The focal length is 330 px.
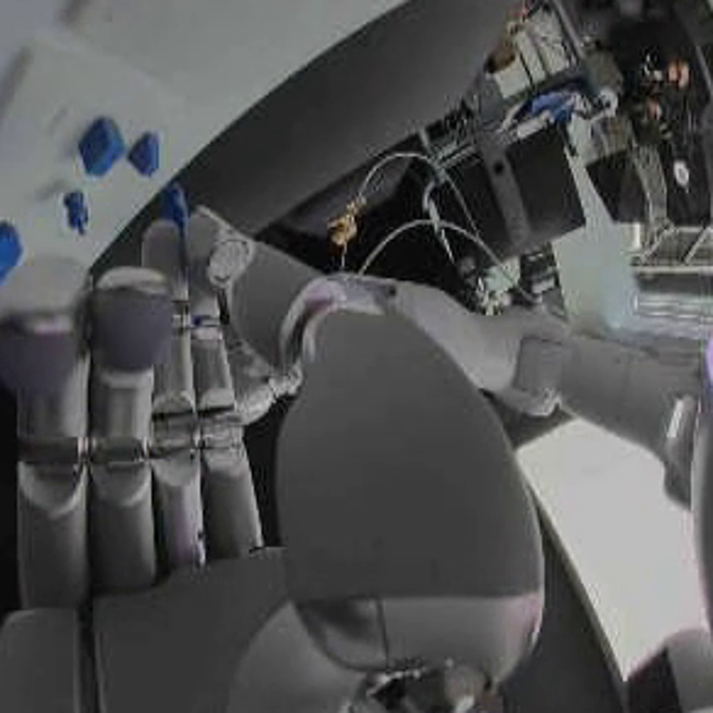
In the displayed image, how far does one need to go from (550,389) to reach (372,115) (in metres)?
0.366

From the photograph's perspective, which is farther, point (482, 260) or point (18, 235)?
point (482, 260)

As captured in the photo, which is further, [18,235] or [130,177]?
[130,177]

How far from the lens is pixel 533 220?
102.8 centimetres

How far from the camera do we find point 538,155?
3.151ft

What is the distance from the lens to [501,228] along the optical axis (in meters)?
1.077

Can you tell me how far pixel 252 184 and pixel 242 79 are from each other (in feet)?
0.721

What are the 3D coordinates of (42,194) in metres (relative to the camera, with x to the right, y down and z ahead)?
(-0.181, -0.083, 0.125)

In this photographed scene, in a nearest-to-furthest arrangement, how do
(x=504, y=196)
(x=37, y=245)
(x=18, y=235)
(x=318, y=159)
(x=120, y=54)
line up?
1. (x=120, y=54)
2. (x=18, y=235)
3. (x=37, y=245)
4. (x=318, y=159)
5. (x=504, y=196)

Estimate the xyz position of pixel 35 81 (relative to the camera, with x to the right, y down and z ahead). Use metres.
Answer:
(-0.120, -0.094, 0.070)

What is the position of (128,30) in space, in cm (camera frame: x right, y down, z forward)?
(-8.5, -11.3, 8.7)

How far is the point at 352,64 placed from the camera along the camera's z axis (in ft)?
0.795

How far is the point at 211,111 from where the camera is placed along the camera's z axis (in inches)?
7.35

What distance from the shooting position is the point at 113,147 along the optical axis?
11.9cm

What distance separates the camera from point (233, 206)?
0.419 meters

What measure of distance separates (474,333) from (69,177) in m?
0.429

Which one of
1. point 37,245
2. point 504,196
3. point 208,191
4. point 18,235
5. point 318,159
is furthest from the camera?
point 504,196

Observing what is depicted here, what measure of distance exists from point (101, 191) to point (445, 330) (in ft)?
1.181

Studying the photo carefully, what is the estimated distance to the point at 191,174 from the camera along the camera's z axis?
10.21 inches

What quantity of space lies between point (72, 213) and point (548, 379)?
52.3 cm

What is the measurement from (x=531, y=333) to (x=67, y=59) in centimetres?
50.7

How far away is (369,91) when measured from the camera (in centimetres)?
31.1

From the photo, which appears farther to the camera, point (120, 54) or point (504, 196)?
point (504, 196)
